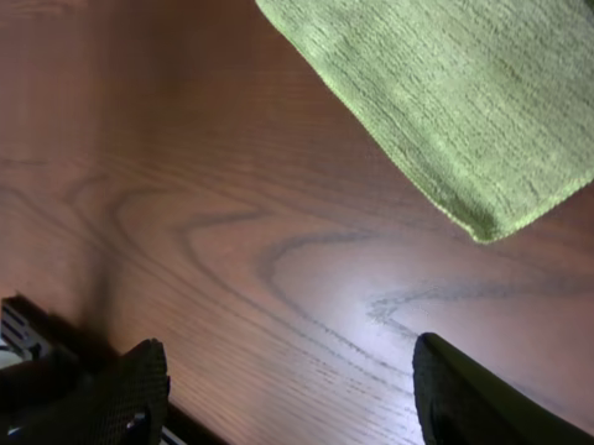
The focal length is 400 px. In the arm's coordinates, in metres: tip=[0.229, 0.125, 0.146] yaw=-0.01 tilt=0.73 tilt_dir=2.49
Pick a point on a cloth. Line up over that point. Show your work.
Cloth: pixel (506, 93)
Going straight down, the gripper lands at: (449, 279)
Offset right in the image ≈ 0.031 m
Offset up in the image ≈ 0.092 m
Image right, in the arm's axes = (cos(yaw), sin(yaw)) = (cos(-0.01), sin(-0.01)) = (1.000, -0.010)
Image up, in the arm's axes = (-sin(yaw), cos(yaw)) = (0.010, 1.000)
Move = offset right × image right + offset up × image up = 0.031 × (1.000, -0.010) + 0.092 × (0.010, 1.000) = (0.032, 0.092) m
Goal = tip + move = (0.229, 0.125) + (0.032, 0.092) = (0.261, 0.217) m
Length of the move = √(0.032² + 0.092²) = 0.097 m
Lined up to begin with (within 0.02 m)? 0.097 ≥ 0.02, so no
